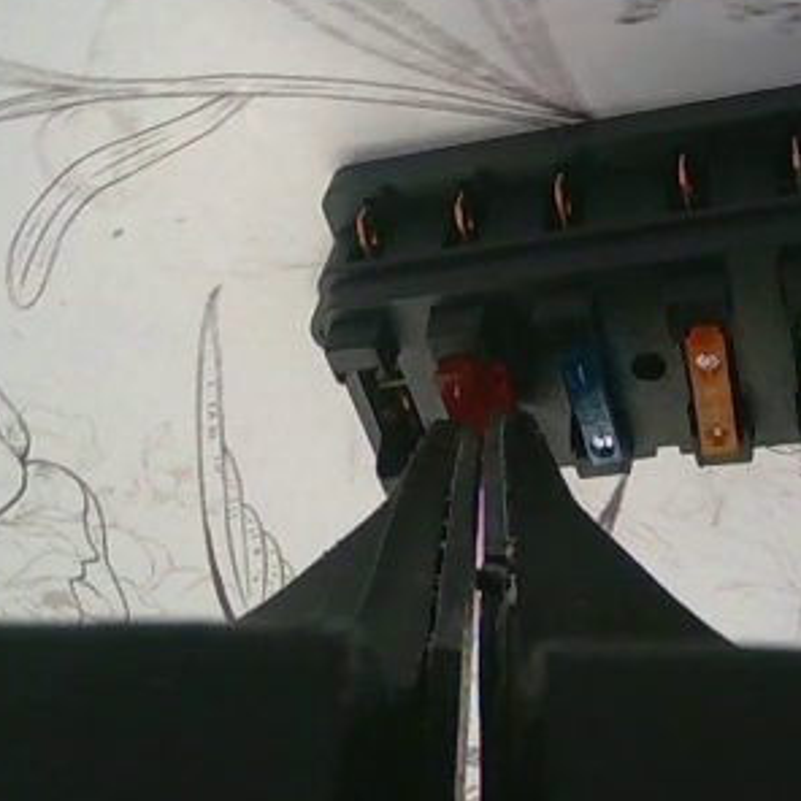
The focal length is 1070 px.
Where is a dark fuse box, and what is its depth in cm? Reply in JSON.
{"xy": [729, 277], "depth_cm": 14.1}
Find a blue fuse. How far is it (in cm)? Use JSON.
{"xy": [583, 366], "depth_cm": 14.7}
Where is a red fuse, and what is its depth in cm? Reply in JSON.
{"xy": [474, 388], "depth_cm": 14.6}
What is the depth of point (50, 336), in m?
0.199
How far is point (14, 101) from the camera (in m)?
0.171
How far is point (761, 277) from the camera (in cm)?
14.1
